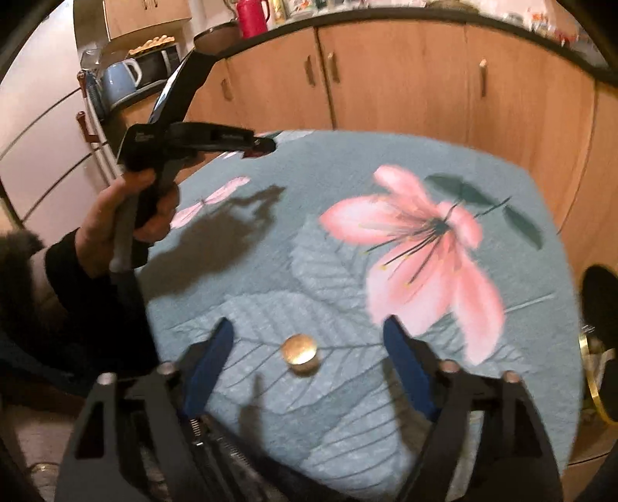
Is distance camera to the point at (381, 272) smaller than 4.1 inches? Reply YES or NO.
NO

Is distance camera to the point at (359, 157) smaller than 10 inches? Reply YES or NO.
NO

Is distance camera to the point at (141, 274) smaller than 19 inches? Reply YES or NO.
YES

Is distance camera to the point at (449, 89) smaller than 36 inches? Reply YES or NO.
YES

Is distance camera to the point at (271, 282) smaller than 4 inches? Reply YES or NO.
NO

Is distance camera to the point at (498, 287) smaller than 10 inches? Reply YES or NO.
YES

